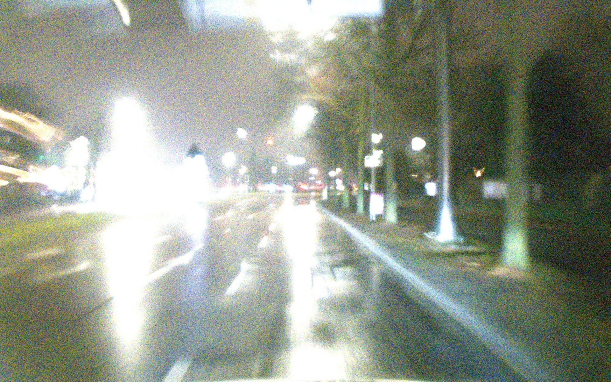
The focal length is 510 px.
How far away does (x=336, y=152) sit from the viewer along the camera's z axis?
47806 mm

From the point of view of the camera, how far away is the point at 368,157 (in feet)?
76.6

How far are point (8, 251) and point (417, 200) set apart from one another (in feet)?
97.2

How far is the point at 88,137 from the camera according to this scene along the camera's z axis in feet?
185

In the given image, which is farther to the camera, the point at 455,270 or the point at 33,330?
the point at 455,270

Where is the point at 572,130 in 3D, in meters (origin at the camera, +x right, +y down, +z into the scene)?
(13.55, -2.85, 26.62)

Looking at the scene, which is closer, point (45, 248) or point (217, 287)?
point (217, 287)

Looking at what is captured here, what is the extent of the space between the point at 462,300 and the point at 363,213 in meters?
21.7

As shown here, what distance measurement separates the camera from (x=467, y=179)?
32340 mm

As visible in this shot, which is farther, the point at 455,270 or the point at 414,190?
the point at 414,190

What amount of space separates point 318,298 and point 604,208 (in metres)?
17.8

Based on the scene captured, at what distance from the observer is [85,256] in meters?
11.6

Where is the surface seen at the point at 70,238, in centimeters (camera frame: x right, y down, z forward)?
(-754, 151, 1615)

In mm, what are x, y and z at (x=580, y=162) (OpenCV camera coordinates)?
(13870, -1243, 26394)

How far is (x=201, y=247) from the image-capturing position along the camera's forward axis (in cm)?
1358

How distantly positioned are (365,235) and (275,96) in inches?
968

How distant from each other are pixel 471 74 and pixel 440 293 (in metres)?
13.2

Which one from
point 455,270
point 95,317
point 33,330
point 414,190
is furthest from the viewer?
point 414,190

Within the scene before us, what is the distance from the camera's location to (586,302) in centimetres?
635

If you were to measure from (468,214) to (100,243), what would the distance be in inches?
723

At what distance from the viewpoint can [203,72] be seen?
12.6m

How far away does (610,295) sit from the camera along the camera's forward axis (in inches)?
268

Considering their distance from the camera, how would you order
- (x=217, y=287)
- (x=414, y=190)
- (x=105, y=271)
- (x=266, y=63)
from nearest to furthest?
(x=217, y=287)
(x=105, y=271)
(x=266, y=63)
(x=414, y=190)
